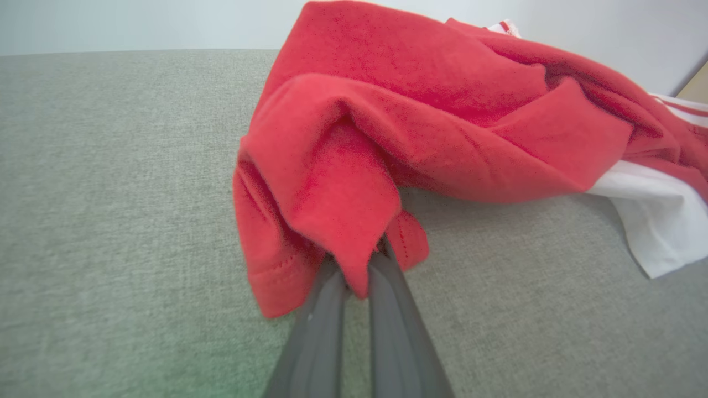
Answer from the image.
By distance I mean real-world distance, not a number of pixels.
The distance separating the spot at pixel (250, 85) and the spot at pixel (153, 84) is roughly 71 mm.
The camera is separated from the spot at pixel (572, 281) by 137 mm.
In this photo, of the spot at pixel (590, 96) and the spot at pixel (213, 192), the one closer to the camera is the spot at pixel (213, 192).
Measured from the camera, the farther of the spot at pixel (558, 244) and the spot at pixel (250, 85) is the spot at pixel (250, 85).
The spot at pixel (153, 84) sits 194 mm from the camera.
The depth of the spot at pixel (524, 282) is 132 mm.
